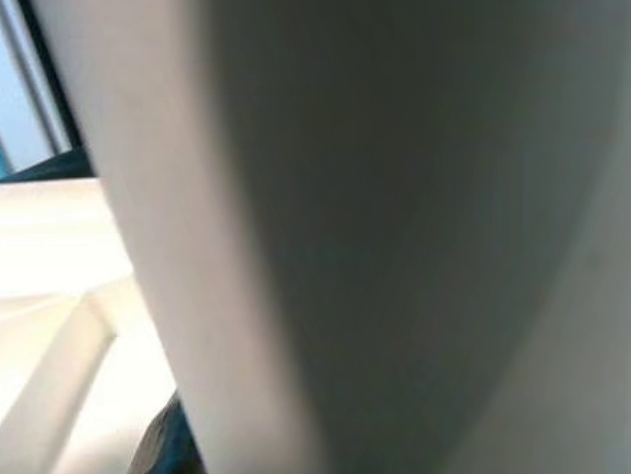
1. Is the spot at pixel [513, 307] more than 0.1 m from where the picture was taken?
No.
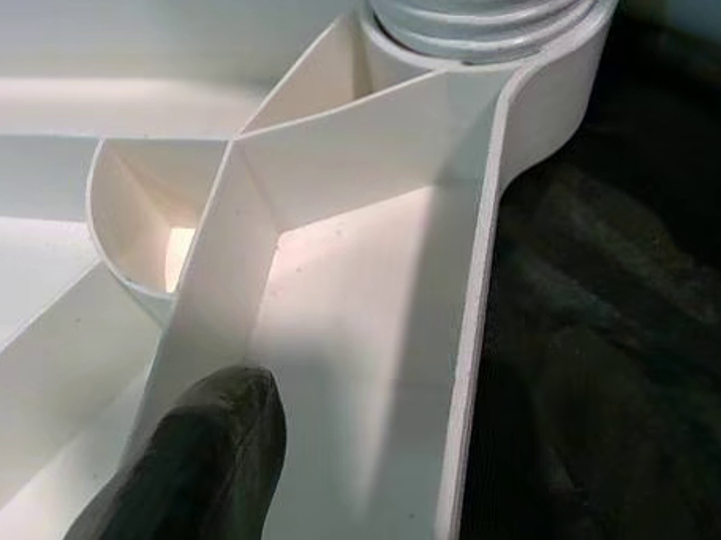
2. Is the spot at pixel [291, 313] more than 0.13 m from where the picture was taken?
Yes.
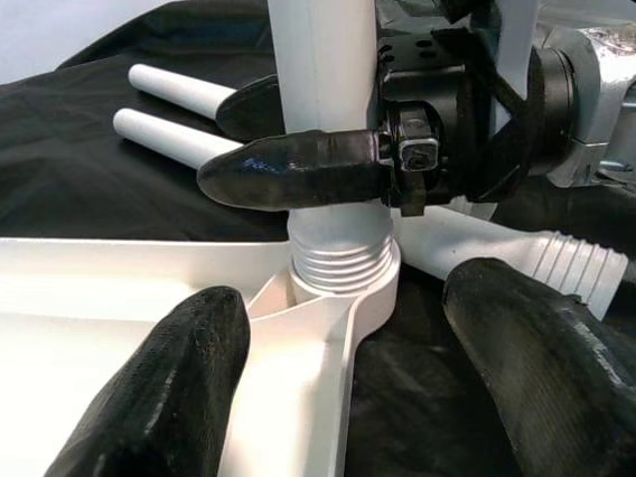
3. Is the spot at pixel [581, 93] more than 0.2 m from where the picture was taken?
No.
